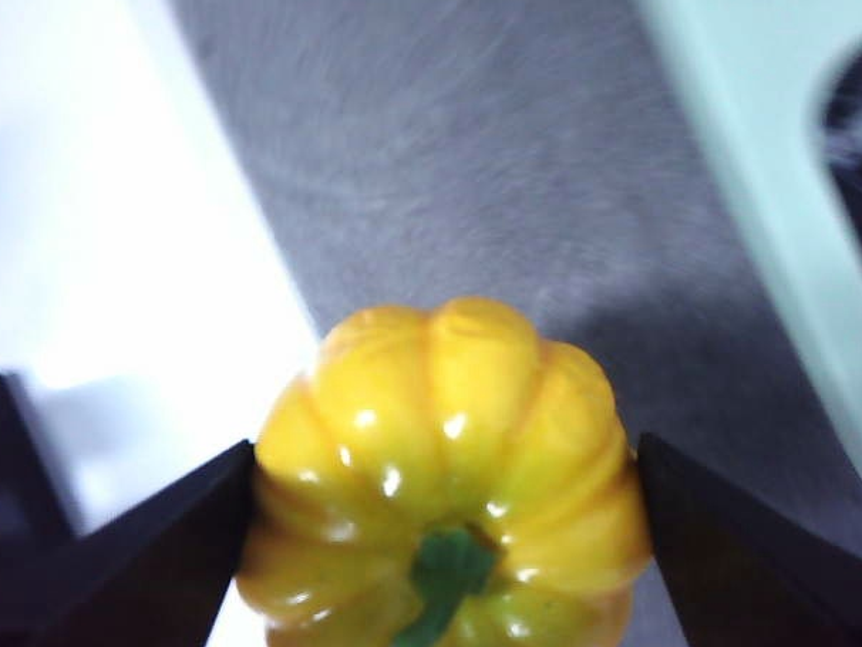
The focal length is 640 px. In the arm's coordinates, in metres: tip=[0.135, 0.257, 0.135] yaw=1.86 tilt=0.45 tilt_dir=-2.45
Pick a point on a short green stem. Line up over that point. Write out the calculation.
Short green stem: pixel (447, 570)
Going straight down, the gripper lands at: (450, 458)
Gap right in the picture ~ 0.004 m
Gap up in the picture ~ -0.013 m
Picture right, in the arm's axes = (cos(yaw), sin(yaw)) = (cos(1.86), sin(1.86)) = (-0.285, 0.958)
Picture up, in the arm's axes = (-sin(yaw), cos(yaw)) = (-0.958, -0.285)
Move = gap right * picture right + gap up * picture up = 0.004 * (-0.285, 0.958) + (-0.013) * (-0.958, -0.285) = (0.011, 0.008) m
Target = tip + move = (0.135, 0.257) + (0.011, 0.008) = (0.146, 0.265) m
Distance to move = sqrt(0.011**2 + 0.008**2) = 0.014 m
Lined up before moving (within 0.02 m)? 0.014 < 0.02, so yes
